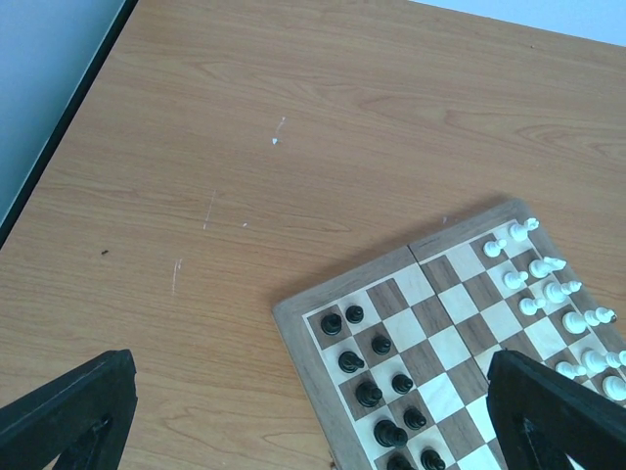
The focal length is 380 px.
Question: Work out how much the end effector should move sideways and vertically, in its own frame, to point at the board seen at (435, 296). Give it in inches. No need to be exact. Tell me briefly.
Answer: Go 4 inches to the right and 5 inches down.

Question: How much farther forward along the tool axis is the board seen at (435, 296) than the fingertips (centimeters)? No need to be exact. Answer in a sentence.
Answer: Along the gripper's pointing direction, the board seen at (435, 296) lies ahead of the fingertips by 22 centimeters.

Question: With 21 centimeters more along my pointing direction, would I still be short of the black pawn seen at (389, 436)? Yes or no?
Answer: No

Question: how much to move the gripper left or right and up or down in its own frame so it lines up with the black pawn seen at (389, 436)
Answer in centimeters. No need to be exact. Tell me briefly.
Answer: Go 6 centimeters to the right and 18 centimeters down.

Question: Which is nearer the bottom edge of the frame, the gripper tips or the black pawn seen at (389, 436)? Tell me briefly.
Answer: The black pawn seen at (389, 436) is closer to the bottom edge than the gripper tips.

